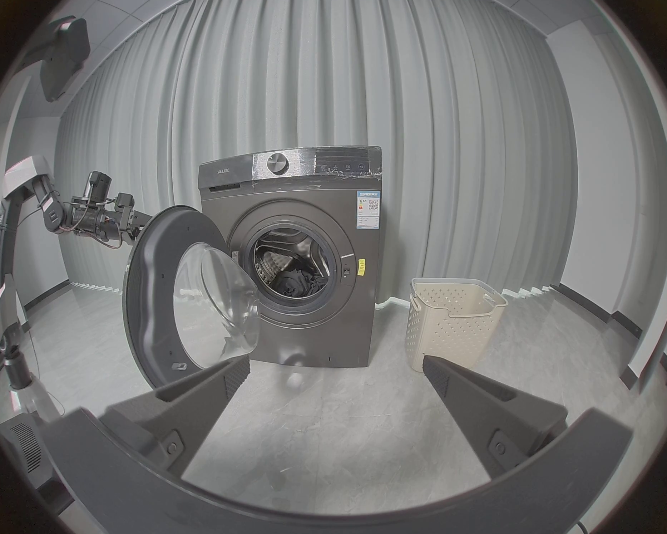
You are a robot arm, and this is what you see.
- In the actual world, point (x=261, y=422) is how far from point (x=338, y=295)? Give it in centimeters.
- They're about 53.6 centimeters apart.
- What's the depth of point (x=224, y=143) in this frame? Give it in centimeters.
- 89.4 centimeters.
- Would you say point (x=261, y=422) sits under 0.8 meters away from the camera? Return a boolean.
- true
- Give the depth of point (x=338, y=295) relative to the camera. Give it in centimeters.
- 62.9 centimeters.
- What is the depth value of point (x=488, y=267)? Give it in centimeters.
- 113.6 centimeters or so.
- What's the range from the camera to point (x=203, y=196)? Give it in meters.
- About 0.524 meters from the camera.
